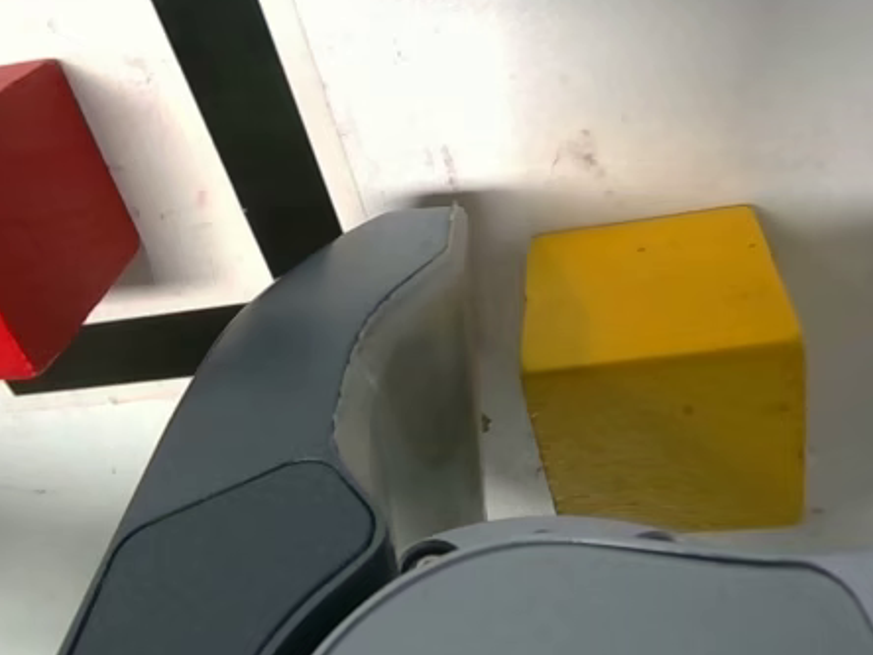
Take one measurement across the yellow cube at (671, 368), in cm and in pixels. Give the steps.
Actual span ≈ 4.0 cm
Opposite edges: (522, 368), (805, 368)
Span in the image = 805 - 522 = 283 px
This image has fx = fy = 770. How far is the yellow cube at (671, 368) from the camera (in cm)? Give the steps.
Distance = focal length × actual span / span in the image = 770 × 4.0 / 283 = 10.9 cm
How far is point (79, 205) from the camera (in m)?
0.138
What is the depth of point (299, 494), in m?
0.072
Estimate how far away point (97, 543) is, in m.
0.223
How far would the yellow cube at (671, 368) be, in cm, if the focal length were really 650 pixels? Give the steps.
Distance = focal length × actual span / span in the image = 650 × 4.0 / 283 = 9.2 cm
